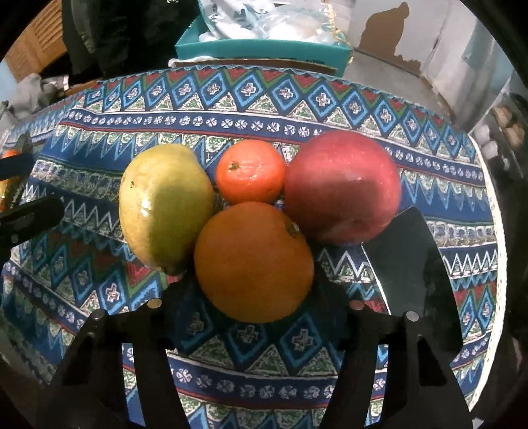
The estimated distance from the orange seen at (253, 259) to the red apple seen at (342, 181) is 0.053 m.
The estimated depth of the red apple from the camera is 0.086 m.
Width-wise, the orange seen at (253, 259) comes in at 0.055 m.
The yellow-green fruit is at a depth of 0.090 m.
